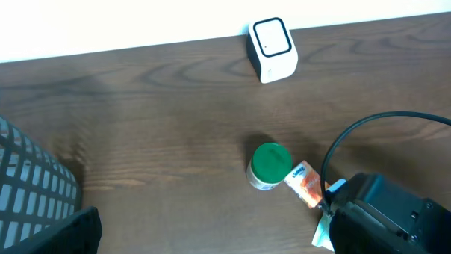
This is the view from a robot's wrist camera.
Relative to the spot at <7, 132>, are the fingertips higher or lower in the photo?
lower
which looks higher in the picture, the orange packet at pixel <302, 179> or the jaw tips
the orange packet at pixel <302, 179>
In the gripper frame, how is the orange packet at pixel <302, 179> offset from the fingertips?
right 165 mm / down 200 mm / forward 297 mm
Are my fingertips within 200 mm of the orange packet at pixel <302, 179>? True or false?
false
